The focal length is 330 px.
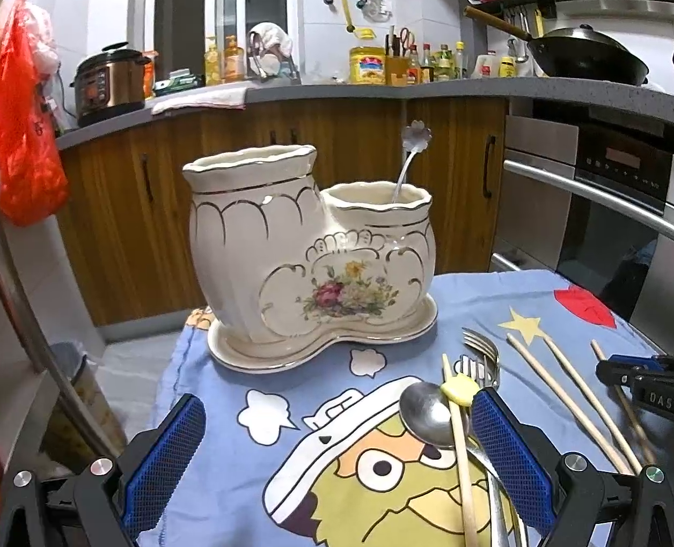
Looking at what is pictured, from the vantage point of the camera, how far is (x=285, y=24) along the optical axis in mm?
1359

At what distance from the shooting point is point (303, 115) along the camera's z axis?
3.087ft

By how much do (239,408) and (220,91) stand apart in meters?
0.928

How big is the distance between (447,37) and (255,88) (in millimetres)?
979

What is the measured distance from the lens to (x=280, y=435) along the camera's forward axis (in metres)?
0.183

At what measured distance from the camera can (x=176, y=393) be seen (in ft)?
0.672

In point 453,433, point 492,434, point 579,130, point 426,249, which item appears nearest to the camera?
point 492,434

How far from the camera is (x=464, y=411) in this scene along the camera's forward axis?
18.7cm

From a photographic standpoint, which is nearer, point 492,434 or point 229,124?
point 492,434

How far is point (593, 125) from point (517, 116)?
0.624ft

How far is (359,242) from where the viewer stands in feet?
0.686

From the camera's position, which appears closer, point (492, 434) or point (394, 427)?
point (492, 434)

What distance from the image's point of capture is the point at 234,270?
18.3cm

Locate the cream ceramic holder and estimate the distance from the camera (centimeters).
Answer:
(307, 249), 19.3 centimeters

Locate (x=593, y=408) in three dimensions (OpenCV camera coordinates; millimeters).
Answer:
(190, 95, 174)

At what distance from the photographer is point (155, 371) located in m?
0.942

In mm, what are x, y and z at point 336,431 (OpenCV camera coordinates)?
(-1, 97, 188)

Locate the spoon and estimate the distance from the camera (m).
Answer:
[427,412], 0.186 m

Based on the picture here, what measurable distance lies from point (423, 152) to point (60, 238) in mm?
1233
